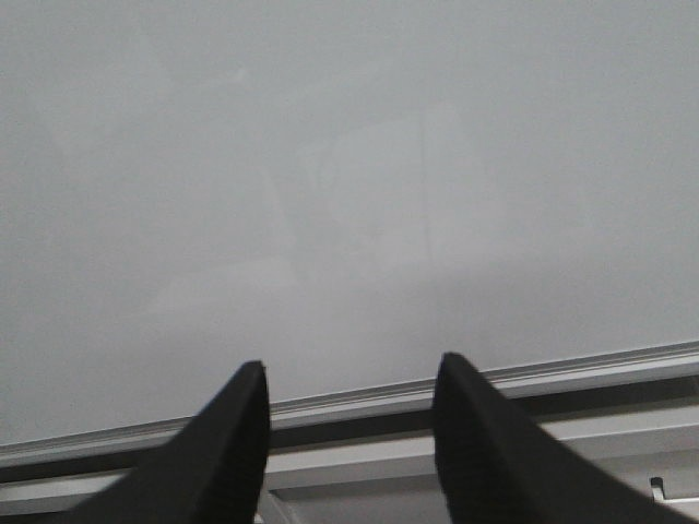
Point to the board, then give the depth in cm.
[350, 164], 26.7 cm
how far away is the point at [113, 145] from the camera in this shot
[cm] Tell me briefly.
Looks like 27.2 cm.
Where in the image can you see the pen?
I don't see the pen anywhere in the frame.
